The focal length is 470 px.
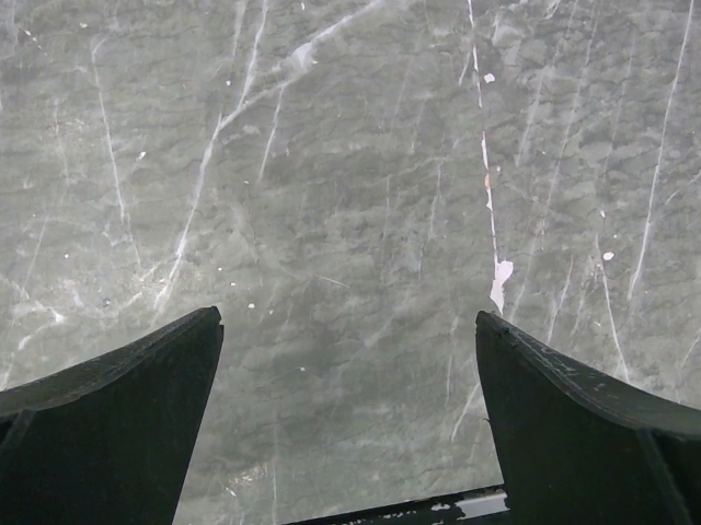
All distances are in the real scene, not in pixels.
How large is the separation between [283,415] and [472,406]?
0.112 m

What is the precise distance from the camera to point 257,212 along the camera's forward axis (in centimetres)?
26.4

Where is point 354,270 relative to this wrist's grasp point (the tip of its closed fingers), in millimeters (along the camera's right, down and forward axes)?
(4, -14, 123)

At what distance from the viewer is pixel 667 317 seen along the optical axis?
31.5cm

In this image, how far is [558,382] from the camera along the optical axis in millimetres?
88

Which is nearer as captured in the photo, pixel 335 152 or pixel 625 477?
pixel 625 477

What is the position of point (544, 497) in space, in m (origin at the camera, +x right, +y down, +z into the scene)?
(0.038, 0.046, 0.090)

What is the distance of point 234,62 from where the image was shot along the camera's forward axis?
0.270 metres

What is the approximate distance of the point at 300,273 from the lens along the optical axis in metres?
0.266

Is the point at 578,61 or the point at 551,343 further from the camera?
the point at 578,61

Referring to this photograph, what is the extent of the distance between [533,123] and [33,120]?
29.1cm

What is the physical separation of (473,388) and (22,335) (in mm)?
242

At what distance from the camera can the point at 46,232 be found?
9.49 inches

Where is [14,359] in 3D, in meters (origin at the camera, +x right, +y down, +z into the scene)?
(-0.163, 0.047, 0.232)

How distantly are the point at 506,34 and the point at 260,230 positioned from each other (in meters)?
0.210

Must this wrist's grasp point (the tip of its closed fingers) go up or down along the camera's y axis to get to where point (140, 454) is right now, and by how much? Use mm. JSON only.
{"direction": "down", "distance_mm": 22}

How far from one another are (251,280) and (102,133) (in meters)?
0.109

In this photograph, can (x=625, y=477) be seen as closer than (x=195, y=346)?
Yes

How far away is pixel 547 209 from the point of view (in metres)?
0.304

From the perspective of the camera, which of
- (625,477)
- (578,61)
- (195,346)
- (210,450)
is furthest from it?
(578,61)

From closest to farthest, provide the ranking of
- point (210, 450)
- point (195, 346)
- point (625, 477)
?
point (625, 477) < point (195, 346) < point (210, 450)

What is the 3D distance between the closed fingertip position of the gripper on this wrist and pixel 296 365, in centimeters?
12.1

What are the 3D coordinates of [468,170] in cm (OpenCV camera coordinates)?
(7.4, -5.8, 29.5)

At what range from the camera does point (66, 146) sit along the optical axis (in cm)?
24.7

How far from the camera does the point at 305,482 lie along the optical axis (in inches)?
10.03

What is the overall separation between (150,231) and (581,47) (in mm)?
306

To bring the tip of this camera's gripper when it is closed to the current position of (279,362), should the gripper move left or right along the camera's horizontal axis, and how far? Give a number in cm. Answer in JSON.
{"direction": "left", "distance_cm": 3.7}
